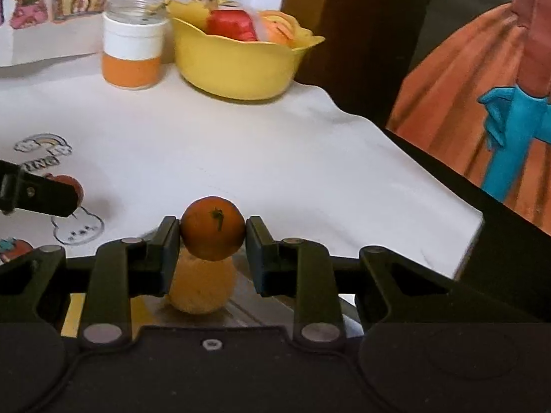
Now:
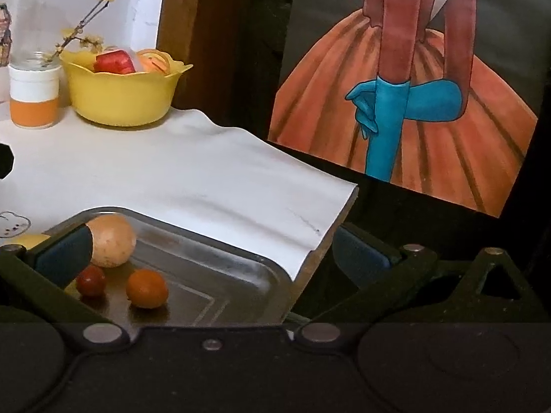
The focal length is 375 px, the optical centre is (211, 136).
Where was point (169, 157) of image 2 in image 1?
[285, 148]
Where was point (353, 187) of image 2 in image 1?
[480, 217]
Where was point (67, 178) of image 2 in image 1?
[158, 165]
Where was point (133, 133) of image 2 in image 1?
[246, 108]
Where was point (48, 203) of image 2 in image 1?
[130, 198]
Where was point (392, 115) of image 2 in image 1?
[523, 131]
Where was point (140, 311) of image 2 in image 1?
hidden
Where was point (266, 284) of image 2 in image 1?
hidden
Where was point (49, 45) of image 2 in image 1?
out of view
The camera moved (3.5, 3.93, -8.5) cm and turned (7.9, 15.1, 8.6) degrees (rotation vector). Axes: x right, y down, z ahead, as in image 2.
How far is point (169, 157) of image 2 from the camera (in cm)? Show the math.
Match in image 1: (285, 148)
Lens distortion: small
Corrected for the turn = (285, 148) rotated by (-7.9, -15.1, -8.6) degrees = (191, 196)
Shift in y = 196 − 157 = 39 px
Pixels from centre = 196 − 136 = 60 px
Depth = (focal length × move down − pixels from centre × move ahead) ÷ shift = (375 × 3.93 − 60 × (-8.5)) ÷ 39 = (1473.75 − (-510)) ÷ 39 = 1983.75 ÷ 39 = 50.9 cm
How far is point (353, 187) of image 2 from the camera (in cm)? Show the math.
Match in image 1: (480, 217)
Lens distortion: too large to triangulate
Estimated depth ≈ 50.2 cm
